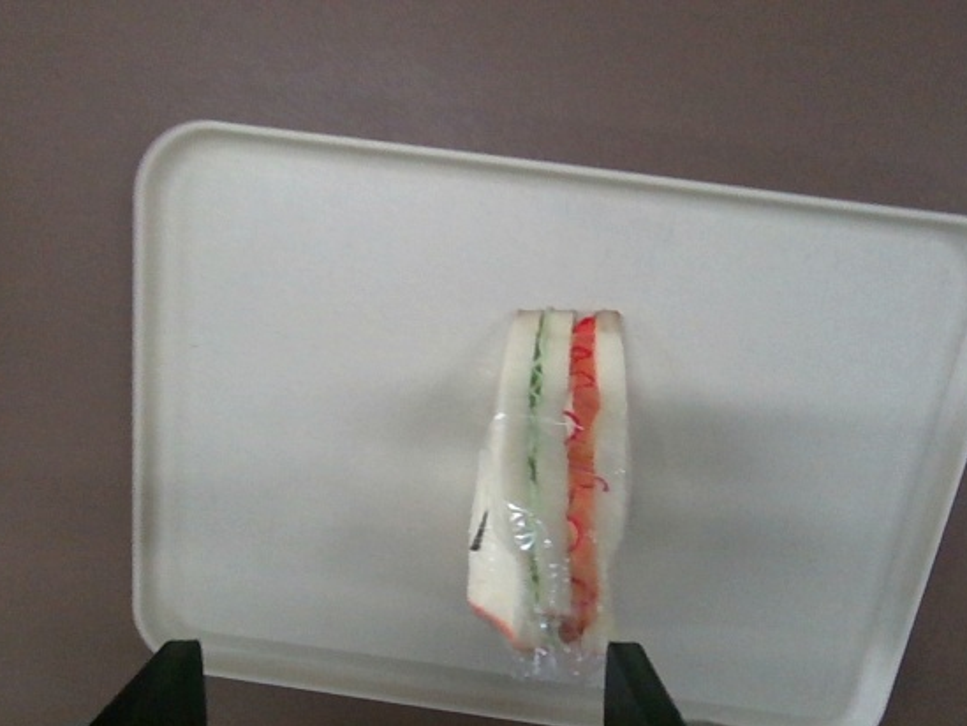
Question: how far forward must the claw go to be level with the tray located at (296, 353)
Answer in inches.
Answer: Roughly 6.4 in ahead of the tips.

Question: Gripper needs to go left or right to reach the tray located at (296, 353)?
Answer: Hmm, left.

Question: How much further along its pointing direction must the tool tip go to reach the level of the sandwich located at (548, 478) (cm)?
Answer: 9.9 cm ahead.

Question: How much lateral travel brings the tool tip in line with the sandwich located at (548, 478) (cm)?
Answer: 4.6 cm right to line up with the sandwich located at (548, 478).

